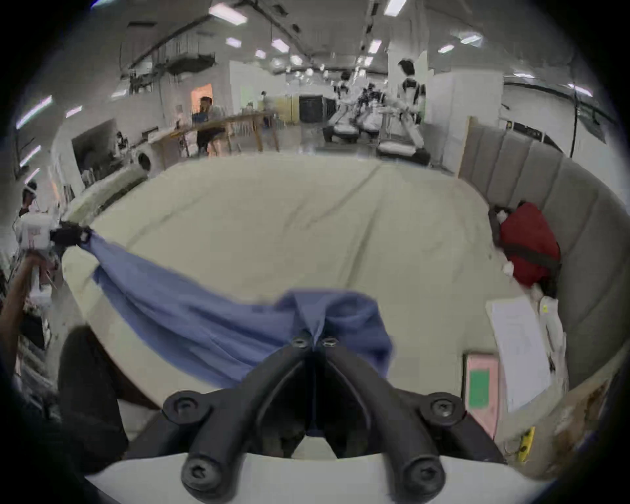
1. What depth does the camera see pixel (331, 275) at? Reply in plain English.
30.9 cm.
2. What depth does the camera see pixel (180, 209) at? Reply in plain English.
Approximately 49.9 cm.
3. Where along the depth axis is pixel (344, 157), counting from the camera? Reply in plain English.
About 88.0 cm from the camera.
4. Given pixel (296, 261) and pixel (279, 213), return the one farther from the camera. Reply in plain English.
That would be pixel (279, 213).
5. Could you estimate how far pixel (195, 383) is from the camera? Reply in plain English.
About 15.2 cm from the camera.
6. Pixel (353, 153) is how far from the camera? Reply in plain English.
Maybe 275.4 cm.
